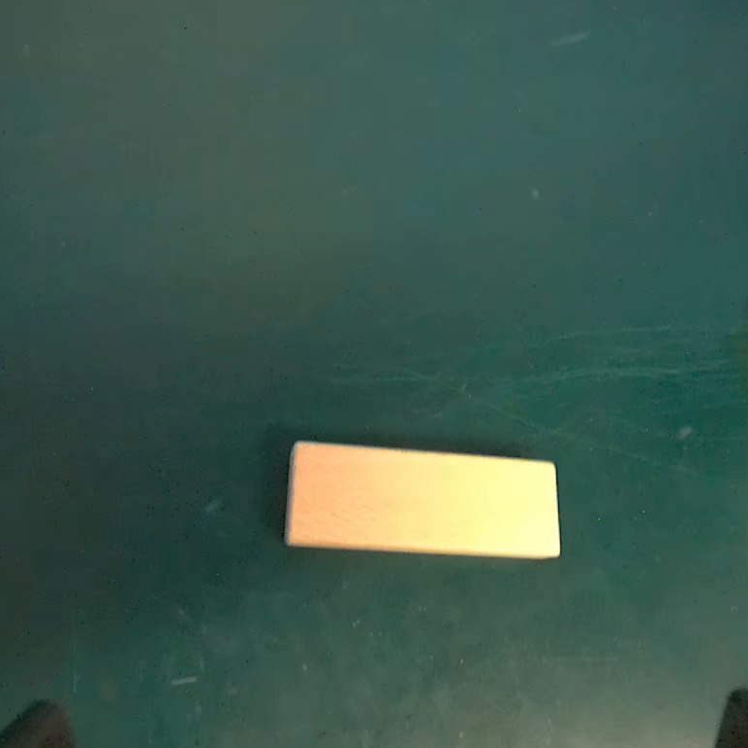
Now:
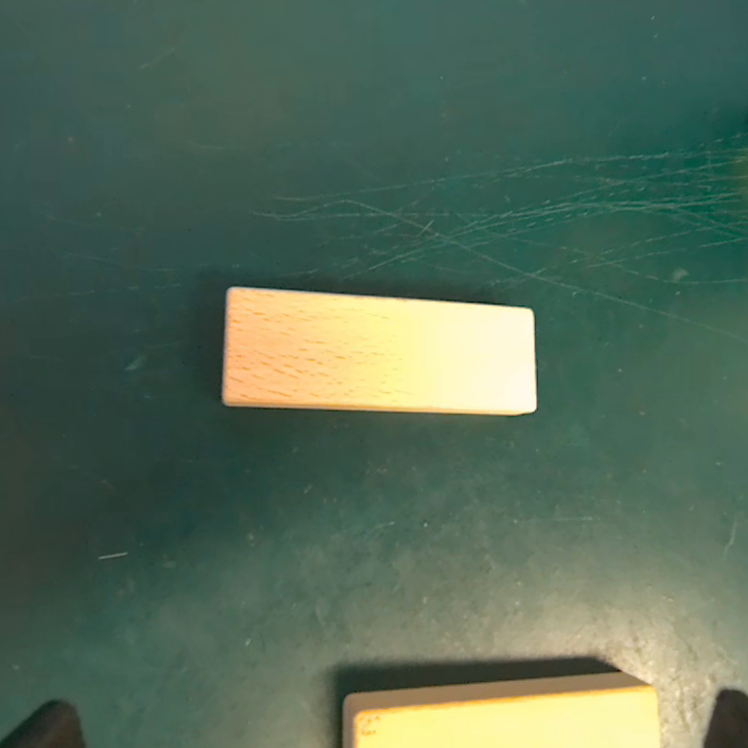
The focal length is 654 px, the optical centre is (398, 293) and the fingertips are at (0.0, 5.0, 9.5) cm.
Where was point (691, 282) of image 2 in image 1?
[696, 439]
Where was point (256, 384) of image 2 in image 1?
[316, 526]
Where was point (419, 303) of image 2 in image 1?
[455, 456]
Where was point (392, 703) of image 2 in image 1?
out of view
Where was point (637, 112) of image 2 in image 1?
[641, 292]
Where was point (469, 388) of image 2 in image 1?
[500, 533]
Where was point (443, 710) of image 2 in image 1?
out of view
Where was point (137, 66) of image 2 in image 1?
[224, 258]
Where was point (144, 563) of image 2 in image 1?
[211, 689]
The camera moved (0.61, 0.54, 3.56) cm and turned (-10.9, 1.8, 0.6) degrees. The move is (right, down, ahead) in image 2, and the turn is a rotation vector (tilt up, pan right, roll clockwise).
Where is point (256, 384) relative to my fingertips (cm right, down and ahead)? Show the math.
In image 1: (316, 526)
Lens distortion: small
With the camera's turn undone = (316, 526) rotated by (10.9, -1.8, -0.6) degrees = (301, 395)
Shift in x = 301 - 256 = 45 px
Pixels from centre = 301 - 398 = -97 px
Depth = (focal length × move right - pixels from centre × move ahead) / shift = (654 × 0.61 - (-97) × 3.56) / 45 = (398.94 - (-345.32)) / 45 = 744.26 / 45 = 16.5 cm
Right of the camera ≈ -3.6 cm
Down from the camera ≈ 2.1 cm
From the fingertips = (right, down, depth) - fingertips = (-3.6, 2.1, 16.5) - (0.0, 5.0, 9.5) = (-3.6, -2.9, 7.0) cm
Between the fingers? no
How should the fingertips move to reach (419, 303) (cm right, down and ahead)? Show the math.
In image 1: (455, 456)
Lens distortion: small, but non-square pixels can throw off triangulation
Depth by eye ≈ 17.5 cm
Right of the camera = (x - centre x) × depth / focal length = (419 - 398) × 17.5 / 654 = 0.6 cm
Down from the camera = (y - centre y) × depth / focal length = (303 - 293) × 17.5 / 654 = 0.3 cm
From the fingertips = (right, down, depth) - fingertips = (0.6, 0.3, 17.5) - (0.0, 5.0, 9.5) = (0.6, -4.7, 8.0) cm
Between the fingers? no
